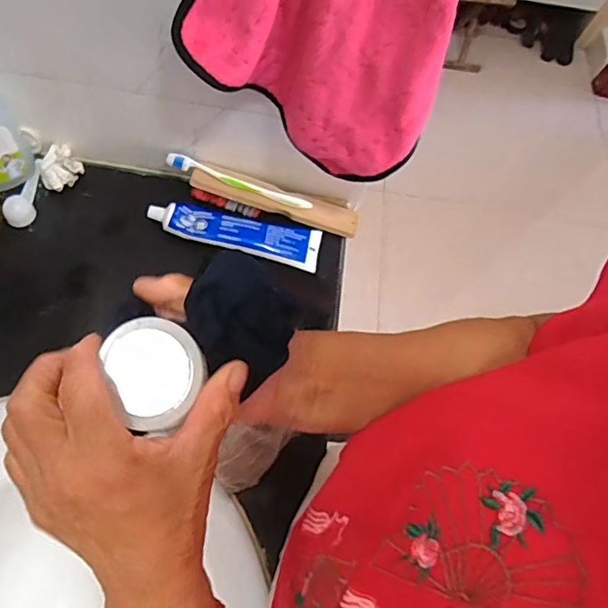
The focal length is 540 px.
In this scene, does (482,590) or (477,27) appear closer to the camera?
(482,590)

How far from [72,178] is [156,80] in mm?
188

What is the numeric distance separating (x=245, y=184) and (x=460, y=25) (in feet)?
5.677

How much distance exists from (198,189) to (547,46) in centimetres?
187.9

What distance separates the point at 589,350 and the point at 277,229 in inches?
15.97

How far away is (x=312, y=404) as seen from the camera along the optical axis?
0.328 metres

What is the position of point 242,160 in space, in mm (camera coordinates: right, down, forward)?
(-77, -178, 648)

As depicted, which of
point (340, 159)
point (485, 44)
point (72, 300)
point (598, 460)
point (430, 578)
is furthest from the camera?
point (485, 44)

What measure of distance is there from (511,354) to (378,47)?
0.253 metres

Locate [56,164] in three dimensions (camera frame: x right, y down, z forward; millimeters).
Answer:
(-305, -171, 615)

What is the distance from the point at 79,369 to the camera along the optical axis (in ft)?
0.811

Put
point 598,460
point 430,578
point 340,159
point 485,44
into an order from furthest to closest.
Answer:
point 485,44 > point 340,159 > point 430,578 > point 598,460

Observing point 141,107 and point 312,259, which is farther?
point 312,259

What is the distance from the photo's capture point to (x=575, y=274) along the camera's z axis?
1.778 m

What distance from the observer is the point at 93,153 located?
0.643m

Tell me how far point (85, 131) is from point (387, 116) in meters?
0.368

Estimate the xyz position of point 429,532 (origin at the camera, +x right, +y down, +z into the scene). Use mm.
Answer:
(58, 109, 280)

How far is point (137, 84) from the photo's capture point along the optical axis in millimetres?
530

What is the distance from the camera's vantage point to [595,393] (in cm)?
26.5

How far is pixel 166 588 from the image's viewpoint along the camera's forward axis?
0.825ft

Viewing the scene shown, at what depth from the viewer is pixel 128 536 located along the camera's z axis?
246 millimetres

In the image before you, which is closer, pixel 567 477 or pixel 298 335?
pixel 567 477

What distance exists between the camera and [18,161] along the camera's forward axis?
594mm
